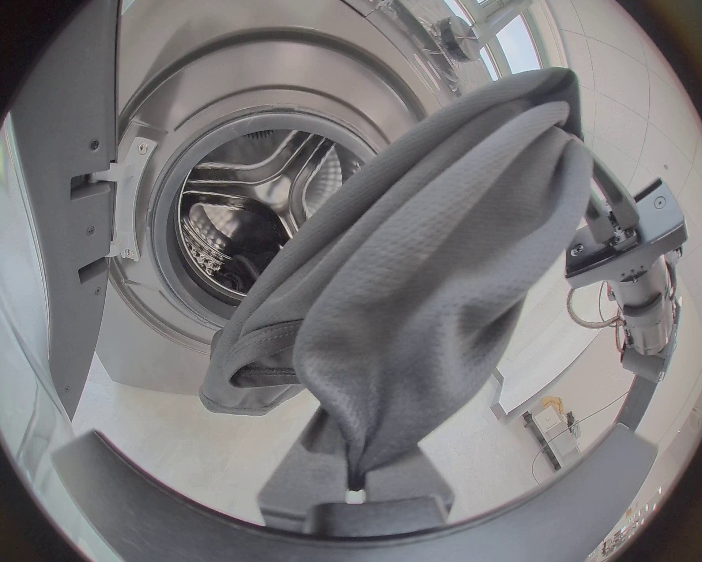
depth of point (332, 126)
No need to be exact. 15 cm
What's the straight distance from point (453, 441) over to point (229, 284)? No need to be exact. 123 cm
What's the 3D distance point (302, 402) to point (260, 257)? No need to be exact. 47 cm
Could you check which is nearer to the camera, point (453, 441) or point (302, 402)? point (302, 402)
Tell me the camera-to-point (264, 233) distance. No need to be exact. 49 cm
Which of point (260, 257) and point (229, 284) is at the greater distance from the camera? point (260, 257)
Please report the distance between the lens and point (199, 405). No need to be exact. 34 cm
